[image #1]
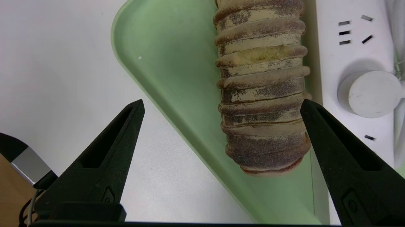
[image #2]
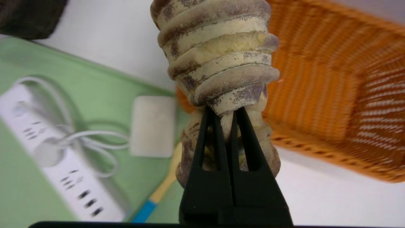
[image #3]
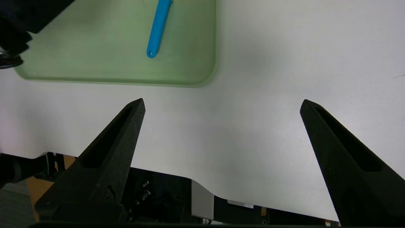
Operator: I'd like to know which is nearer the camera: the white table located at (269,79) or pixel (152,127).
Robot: the white table located at (269,79)
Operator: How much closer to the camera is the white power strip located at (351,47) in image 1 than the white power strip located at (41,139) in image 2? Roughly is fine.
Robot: 13 cm
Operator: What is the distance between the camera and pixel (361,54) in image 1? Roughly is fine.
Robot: 14 cm
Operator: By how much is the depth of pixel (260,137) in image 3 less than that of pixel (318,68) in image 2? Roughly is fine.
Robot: 6 cm
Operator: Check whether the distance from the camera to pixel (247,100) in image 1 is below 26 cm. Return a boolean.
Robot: true
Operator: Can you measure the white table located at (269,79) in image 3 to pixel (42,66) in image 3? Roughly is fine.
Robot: 38 cm
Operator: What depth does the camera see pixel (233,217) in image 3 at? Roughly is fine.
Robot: 44 cm
